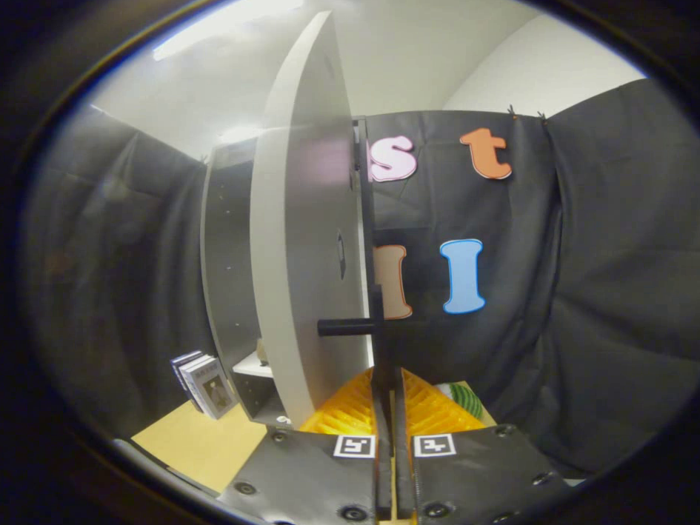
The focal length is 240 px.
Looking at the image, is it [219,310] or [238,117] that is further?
[238,117]

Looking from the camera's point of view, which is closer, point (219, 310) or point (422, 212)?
point (219, 310)

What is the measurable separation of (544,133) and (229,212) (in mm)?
1101

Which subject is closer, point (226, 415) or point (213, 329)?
point (213, 329)

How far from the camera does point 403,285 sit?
33.34 inches

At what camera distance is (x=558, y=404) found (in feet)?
1.65

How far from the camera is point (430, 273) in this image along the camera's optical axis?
81.4 cm

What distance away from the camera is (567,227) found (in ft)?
1.80

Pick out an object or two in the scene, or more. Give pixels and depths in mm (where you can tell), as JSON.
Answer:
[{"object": "white shelf", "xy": [253, 364], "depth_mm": 525}, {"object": "shoe cabinet", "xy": [227, 255], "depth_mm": 569}, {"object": "black handle", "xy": [346, 326]}, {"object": "wooden table", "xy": [205, 440]}]

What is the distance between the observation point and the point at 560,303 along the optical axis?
1.928 ft

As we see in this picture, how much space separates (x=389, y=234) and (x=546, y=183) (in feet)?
2.01

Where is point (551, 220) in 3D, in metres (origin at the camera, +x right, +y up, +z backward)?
(0.666, 0.177, -0.599)

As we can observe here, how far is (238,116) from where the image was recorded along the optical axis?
5.254ft

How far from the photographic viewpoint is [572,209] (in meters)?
0.52

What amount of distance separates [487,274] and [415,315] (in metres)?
0.31

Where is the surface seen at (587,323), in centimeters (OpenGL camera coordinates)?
(73.0, -21.5, -46.1)

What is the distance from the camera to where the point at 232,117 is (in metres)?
1.62

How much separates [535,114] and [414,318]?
3.646ft
